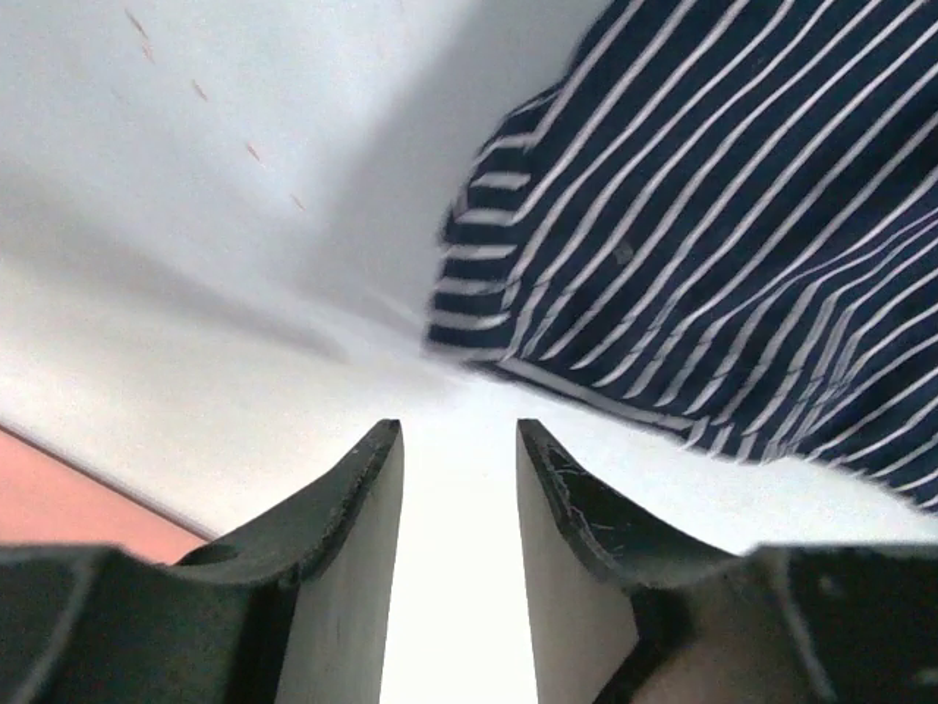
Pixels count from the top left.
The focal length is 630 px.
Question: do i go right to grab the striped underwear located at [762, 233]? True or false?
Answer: True.

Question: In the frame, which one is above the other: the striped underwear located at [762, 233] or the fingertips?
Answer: In the frame, the striped underwear located at [762, 233] is above the fingertips.

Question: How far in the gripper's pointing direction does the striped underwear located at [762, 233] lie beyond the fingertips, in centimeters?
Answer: About 2.1 centimeters, forward only.

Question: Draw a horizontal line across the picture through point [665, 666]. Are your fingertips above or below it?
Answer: The fingertips appear above point [665, 666] in the picture.

